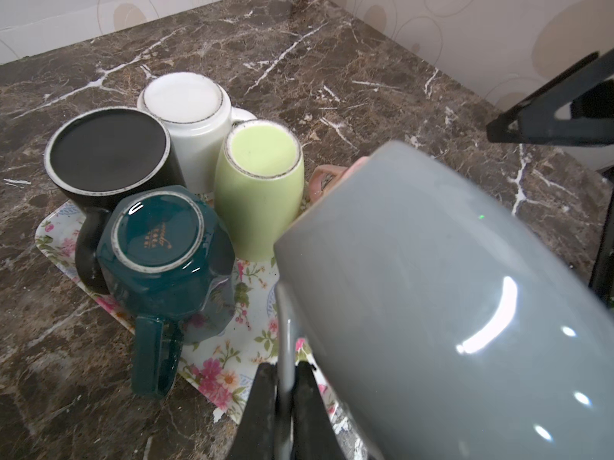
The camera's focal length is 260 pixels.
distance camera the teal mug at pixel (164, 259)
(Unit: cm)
12.6 cm
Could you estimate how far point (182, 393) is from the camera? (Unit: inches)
7.7 in
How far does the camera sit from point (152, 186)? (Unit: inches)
6.5 in
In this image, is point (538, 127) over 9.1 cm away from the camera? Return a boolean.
true
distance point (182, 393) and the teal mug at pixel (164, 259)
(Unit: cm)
13.0 cm
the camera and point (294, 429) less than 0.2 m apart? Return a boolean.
true
